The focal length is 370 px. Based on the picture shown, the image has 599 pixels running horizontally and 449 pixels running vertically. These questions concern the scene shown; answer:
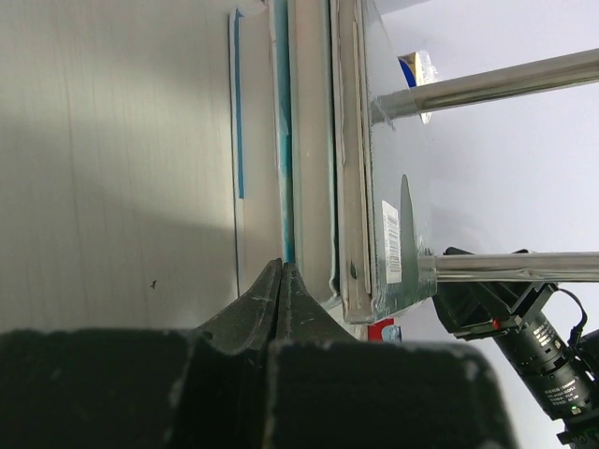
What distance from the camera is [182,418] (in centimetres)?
3.4

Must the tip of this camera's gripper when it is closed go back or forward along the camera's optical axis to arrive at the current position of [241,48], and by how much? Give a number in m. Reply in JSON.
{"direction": "forward", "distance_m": 0.021}

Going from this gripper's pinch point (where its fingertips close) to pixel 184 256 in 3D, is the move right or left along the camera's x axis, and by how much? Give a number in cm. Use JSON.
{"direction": "left", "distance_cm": 3.7}

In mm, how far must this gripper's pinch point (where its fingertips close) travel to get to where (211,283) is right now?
30

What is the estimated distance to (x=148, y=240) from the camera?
0.402 ft

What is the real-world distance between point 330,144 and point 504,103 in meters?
0.541

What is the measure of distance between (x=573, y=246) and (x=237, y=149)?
1.949ft

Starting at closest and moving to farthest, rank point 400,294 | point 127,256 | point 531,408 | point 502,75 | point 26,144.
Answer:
point 26,144
point 127,256
point 400,294
point 502,75
point 531,408

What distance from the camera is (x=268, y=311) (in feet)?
0.302

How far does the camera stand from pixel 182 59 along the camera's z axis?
14.2cm

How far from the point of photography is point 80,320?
10.0 cm

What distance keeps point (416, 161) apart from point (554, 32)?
460mm

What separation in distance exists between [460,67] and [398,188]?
1.650 feet

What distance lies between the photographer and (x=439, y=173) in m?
0.618

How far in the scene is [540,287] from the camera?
36.3 centimetres

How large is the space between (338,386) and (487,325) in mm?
401

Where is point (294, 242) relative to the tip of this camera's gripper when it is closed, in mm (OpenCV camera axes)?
(4, -11, 5)

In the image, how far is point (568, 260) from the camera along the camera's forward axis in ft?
0.969

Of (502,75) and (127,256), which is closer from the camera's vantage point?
(127,256)

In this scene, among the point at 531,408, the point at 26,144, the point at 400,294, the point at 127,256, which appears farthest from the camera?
the point at 531,408

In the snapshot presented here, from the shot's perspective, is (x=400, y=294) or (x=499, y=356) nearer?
(x=400, y=294)

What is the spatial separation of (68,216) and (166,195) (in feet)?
0.121

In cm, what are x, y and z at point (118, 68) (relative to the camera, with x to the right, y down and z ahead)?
(-5.7, -5.0, 11.5)

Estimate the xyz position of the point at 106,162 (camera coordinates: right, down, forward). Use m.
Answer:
(-0.058, -0.019, 0.110)

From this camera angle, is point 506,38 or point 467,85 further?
point 506,38

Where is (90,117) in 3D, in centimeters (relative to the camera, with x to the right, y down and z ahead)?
(-6.1, -3.2, 10.6)

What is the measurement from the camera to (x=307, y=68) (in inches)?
6.15
